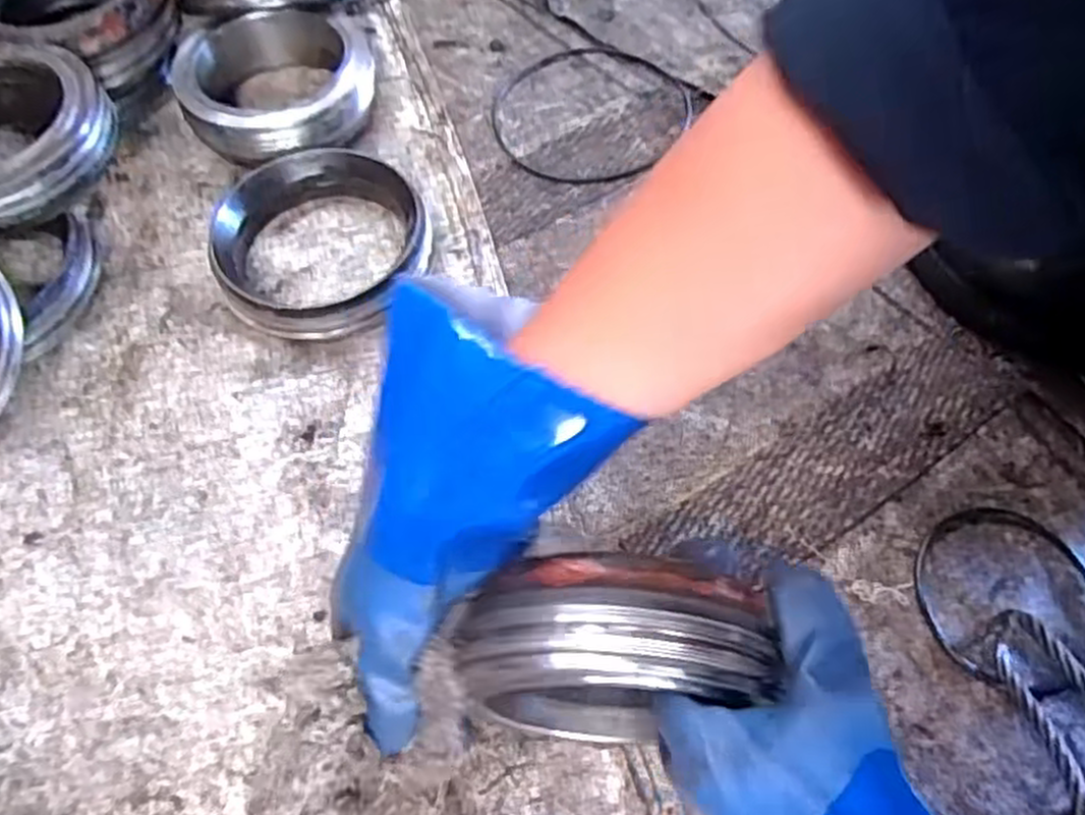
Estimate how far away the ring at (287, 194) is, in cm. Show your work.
Opposite edges: (208, 240), (433, 240)
Physical size ≈ 16.5 cm
Apparent size = 433 - 208 = 225 px
Focal length ≈ 820 px
Depth = focal length * physical size / apparent size = 820 * 16.5 / 225 = 60.1 cm
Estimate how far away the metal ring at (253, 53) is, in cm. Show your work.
Opposite edges: (170, 86), (375, 86)
Physical size ≈ 16.7 cm
Apparent size = 375 - 170 = 205 px
Depth = focal length * physical size / apparent size = 820 * 16.7 / 205 = 66.8 cm
